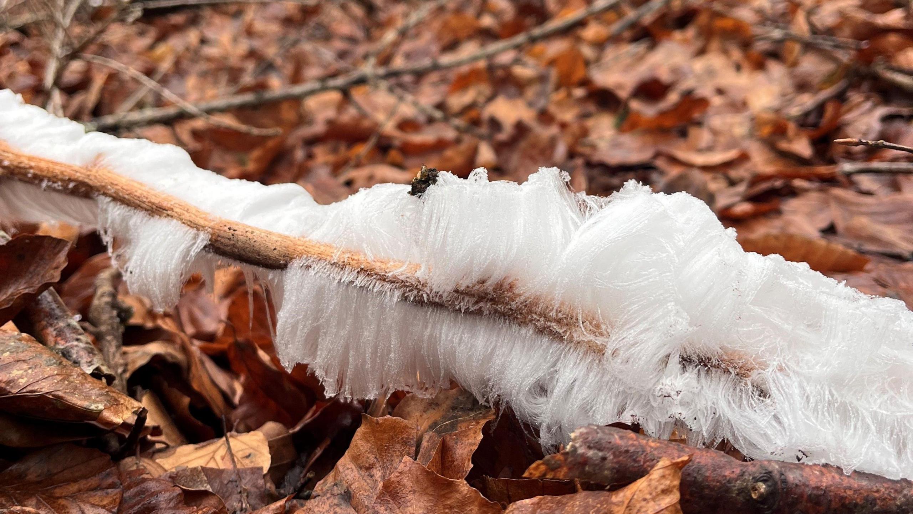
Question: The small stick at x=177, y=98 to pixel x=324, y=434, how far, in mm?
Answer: 273 mm.

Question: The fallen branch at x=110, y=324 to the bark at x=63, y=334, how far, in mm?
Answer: 37 mm.

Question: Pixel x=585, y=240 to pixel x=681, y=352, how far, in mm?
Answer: 39 mm.

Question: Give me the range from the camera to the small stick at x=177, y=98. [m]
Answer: 0.447 m.

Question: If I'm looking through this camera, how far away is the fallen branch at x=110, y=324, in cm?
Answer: 27.9 cm.

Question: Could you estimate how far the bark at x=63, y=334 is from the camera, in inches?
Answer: 9.6 in.

